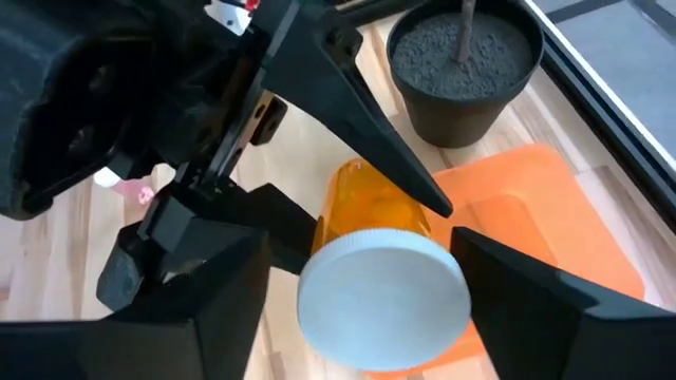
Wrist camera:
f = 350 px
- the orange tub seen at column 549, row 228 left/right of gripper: Right
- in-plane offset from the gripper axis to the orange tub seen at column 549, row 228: Right: 17.0 cm, then down: 7.9 cm
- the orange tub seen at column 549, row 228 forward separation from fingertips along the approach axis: 16.4 cm
